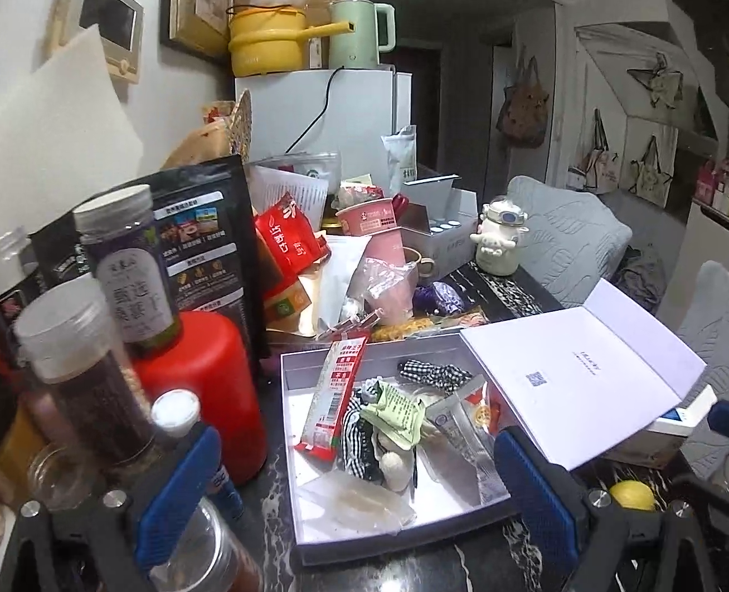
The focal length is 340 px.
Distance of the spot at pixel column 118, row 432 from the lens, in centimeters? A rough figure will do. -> 15cm.
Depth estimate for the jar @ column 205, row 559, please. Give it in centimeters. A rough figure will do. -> 13cm.
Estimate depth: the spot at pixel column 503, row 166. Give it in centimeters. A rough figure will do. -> 253cm.
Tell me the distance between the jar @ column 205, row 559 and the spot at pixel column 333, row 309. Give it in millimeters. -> 327mm.
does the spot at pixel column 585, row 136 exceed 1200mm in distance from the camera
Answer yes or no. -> Yes.
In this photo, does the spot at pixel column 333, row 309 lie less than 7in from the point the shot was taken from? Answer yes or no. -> No.
